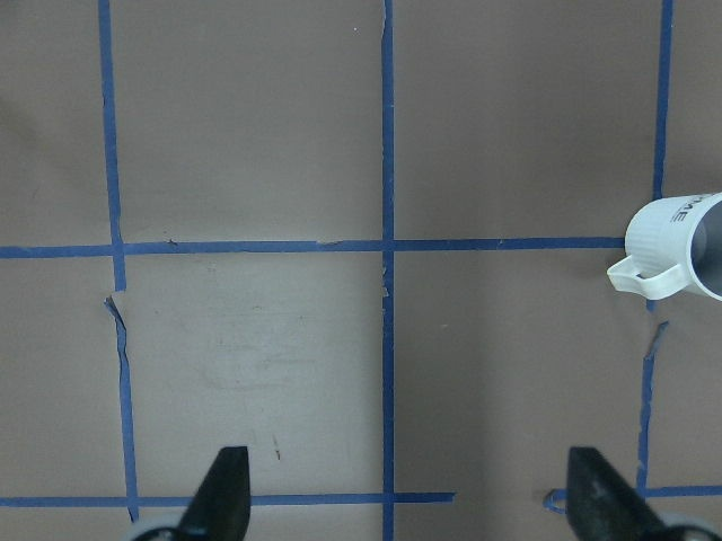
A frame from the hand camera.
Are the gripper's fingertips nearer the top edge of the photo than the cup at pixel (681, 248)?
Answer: no
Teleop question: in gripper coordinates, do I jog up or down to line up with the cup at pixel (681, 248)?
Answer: up
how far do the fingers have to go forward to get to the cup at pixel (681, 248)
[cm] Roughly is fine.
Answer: 23 centimeters
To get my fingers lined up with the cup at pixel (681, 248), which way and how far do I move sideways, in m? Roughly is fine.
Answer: 0.22 meters right
